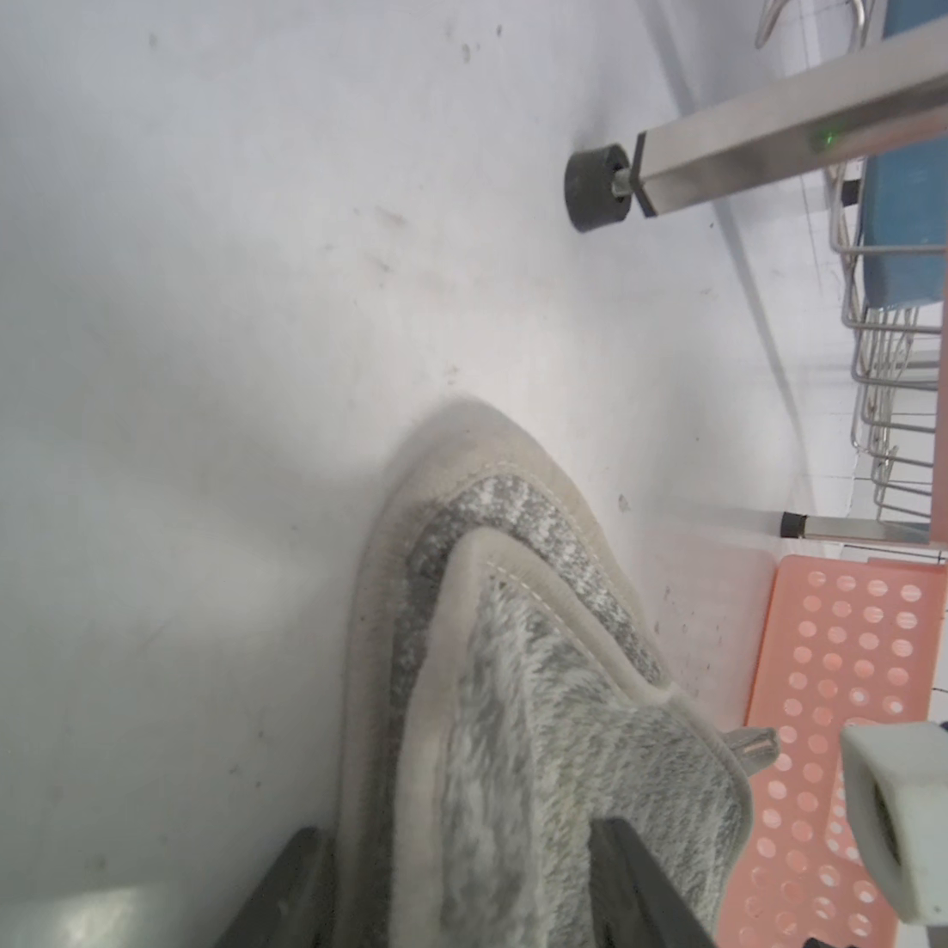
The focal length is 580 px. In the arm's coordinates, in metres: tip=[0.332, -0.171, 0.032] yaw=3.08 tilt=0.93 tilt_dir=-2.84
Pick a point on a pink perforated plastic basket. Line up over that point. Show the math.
Pink perforated plastic basket: pixel (850, 642)
Going straight down, the gripper lands at: (404, 828)
Error right in the picture ≈ 0.309 m
Error up in the picture ≈ -0.055 m (measured parallel to the ground, though from here the point appears above the landing spot)
Picture right, in the arm's axes = (cos(yaw), sin(yaw)) = (cos(3.08), sin(3.08)) = (-0.998, 0.062)
Picture up, in the arm's axes = (-sin(yaw), cos(yaw)) = (-0.062, -0.998)
Move = error right × picture right + error up × picture up = 0.309 × (-0.998, 0.062) + (-0.055) × (-0.062, -0.998) = (-0.305, 0.074) m
Target = tip + move = (0.332, -0.171) + (-0.305, 0.074) = (0.027, -0.097) m
Distance to move = √((-0.305)² + 0.074²) = 0.314 m
Lined up to begin with (within 0.02 m)? 0.314 ≥ 0.02, so no
